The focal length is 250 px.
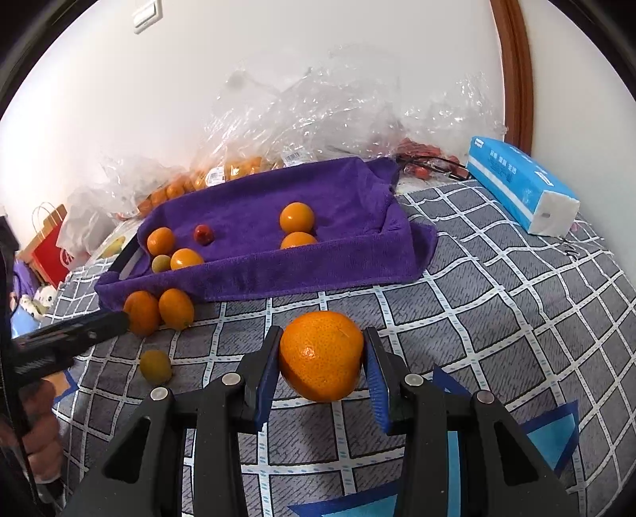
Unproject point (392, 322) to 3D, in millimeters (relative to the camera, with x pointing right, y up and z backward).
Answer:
(46, -34, -156)

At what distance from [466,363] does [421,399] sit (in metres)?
0.08

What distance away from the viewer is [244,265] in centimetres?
17.6

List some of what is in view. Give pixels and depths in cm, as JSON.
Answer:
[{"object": "purple-lined tray", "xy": [254, 274], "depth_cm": 18.0}, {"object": "mandarin", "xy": [321, 355], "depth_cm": 9.4}]

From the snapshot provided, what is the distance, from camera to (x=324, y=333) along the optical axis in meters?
0.10

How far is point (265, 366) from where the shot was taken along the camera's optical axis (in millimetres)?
86

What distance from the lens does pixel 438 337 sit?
138 millimetres

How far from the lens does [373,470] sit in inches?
3.42

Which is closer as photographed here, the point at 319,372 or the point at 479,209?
the point at 319,372

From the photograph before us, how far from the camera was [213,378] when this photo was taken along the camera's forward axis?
141 millimetres

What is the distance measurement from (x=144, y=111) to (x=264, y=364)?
25.71 inches

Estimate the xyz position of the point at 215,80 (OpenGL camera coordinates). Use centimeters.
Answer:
(-22.4, 39.7, -35.8)

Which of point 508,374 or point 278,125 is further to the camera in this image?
point 278,125

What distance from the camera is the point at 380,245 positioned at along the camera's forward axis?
17.0 centimetres

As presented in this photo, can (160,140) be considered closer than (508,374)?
No

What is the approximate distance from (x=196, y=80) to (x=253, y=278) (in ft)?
1.63

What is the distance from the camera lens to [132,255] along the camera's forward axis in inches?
10.22

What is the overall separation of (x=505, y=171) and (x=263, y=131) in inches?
15.50
